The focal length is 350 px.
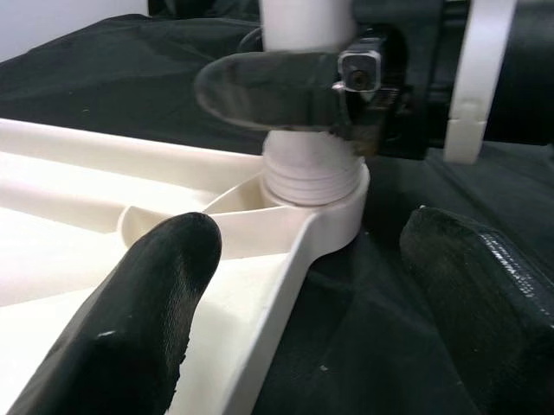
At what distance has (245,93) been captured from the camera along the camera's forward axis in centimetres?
11.4

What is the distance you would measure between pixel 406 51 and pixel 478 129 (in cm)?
3.3

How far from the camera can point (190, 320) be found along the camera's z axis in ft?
0.275

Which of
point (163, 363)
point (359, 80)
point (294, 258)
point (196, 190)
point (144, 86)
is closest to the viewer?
point (163, 363)

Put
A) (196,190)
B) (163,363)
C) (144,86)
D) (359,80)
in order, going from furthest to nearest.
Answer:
(144,86) → (196,190) → (359,80) → (163,363)

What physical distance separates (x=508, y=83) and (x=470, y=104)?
11 mm

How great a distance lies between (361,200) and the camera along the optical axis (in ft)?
0.587

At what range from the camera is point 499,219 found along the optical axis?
8.29 inches

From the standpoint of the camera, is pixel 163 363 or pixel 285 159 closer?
pixel 163 363

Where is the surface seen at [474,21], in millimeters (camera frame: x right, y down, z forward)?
(53, -51, 95)

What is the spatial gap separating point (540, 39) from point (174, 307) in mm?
113

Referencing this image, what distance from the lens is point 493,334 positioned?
63 mm

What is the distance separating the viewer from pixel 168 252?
7.2cm

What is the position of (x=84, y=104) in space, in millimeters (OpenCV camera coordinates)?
(-188, -100, 336)

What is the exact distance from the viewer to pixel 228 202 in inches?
7.31

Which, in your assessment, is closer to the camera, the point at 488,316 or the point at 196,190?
the point at 488,316

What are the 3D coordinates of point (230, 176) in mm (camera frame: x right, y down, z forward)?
(-28, -17, 199)

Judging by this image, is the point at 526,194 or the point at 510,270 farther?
the point at 526,194

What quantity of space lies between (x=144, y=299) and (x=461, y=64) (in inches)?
4.03

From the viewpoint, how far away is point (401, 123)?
0.114 meters

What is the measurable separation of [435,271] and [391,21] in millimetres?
72

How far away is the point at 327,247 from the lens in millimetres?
184

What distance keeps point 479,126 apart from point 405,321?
94mm
